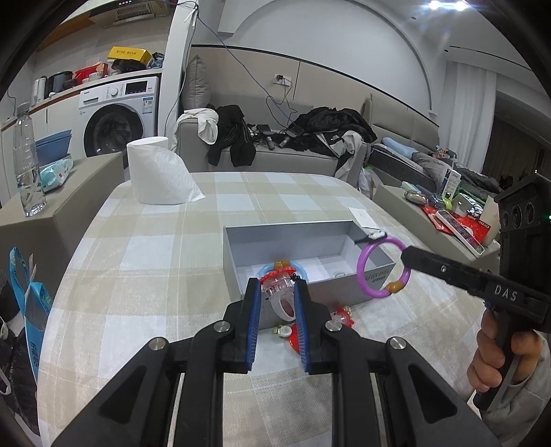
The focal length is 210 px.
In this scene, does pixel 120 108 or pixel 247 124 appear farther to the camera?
pixel 247 124

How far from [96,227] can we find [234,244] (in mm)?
269

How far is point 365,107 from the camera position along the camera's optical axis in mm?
1918

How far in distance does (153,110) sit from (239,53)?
96.0 centimetres

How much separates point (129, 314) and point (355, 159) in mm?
1622

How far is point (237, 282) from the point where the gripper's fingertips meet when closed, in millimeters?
50

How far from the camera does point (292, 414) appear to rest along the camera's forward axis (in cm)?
12.9

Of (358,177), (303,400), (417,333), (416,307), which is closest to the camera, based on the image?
(303,400)

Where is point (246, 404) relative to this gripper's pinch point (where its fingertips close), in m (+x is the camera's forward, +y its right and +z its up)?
(0.002, -0.023, -0.106)

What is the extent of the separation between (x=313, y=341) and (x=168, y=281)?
212 mm

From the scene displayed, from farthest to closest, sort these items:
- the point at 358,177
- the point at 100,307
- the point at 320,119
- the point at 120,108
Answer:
1. the point at 358,177
2. the point at 320,119
3. the point at 120,108
4. the point at 100,307

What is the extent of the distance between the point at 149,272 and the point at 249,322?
21.2cm

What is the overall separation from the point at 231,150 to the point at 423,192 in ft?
3.372

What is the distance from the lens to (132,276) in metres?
0.220

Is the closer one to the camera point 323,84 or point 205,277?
point 205,277

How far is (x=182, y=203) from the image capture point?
38.6cm

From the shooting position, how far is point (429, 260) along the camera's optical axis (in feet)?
0.446

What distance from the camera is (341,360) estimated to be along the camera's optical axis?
60mm

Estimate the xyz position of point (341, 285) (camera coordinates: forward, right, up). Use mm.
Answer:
(197, 65, -49)

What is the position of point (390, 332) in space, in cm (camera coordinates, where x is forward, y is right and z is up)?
(20.9, 13.9, -11.8)

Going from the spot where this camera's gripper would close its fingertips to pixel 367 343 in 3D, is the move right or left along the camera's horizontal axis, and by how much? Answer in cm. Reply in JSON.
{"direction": "right", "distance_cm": 3.7}

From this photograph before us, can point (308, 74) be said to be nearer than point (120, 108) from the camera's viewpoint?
No

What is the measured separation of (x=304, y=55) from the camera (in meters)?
1.474

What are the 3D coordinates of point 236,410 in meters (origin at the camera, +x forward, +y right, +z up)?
(0.126, -0.031, -0.143)

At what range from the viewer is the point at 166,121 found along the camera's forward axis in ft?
3.597

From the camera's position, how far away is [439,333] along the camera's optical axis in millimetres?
204

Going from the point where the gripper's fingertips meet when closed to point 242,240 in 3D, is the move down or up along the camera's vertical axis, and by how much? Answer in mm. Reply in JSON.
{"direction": "up", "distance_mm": 29}
